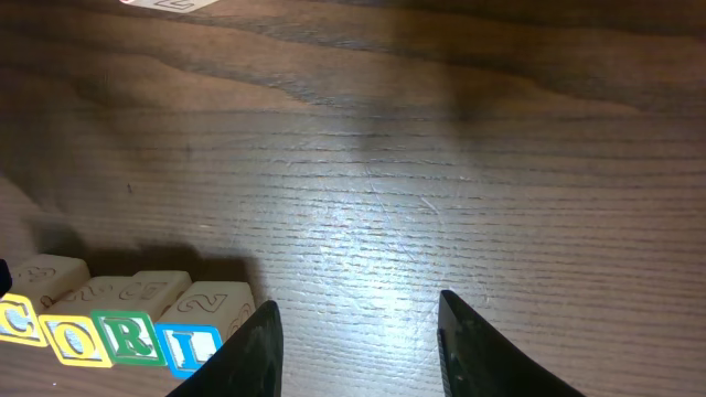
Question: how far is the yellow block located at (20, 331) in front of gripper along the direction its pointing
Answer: Looks like 5.1 cm.

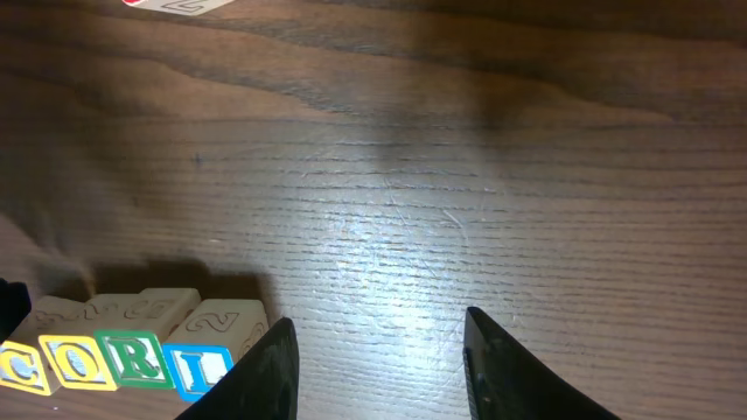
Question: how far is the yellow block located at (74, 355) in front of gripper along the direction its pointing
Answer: Looks like 4.6 cm.

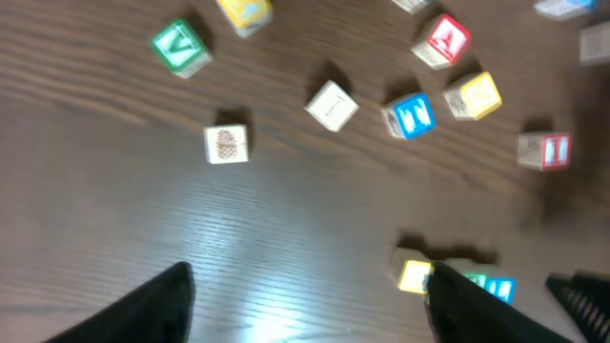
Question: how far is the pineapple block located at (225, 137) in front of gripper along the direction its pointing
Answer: Looks like 16.5 cm.

